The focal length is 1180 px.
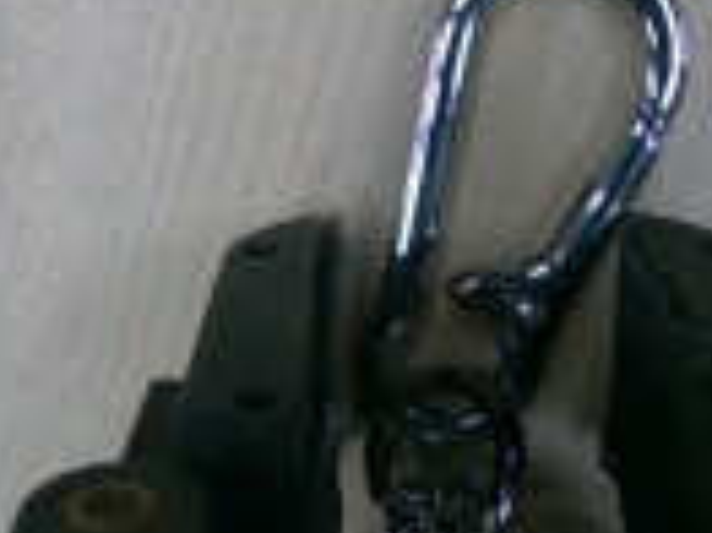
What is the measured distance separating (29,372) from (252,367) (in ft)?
0.151

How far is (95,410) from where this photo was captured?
0.374ft

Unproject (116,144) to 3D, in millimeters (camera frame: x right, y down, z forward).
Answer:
(-22, -11, 108)

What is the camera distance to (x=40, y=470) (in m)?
0.116

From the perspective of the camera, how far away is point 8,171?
109 millimetres

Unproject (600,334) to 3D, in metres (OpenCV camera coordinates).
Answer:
(0.020, 0.005, 0.096)

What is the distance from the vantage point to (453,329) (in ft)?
0.313

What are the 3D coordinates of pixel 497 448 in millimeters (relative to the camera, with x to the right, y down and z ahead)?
(11, 14, 93)

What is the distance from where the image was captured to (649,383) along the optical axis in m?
0.086

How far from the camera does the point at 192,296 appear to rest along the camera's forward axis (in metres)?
0.111

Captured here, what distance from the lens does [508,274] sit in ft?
0.308

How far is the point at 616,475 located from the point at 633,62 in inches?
1.44

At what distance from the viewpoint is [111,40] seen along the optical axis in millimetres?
105

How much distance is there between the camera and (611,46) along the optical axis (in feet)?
0.340
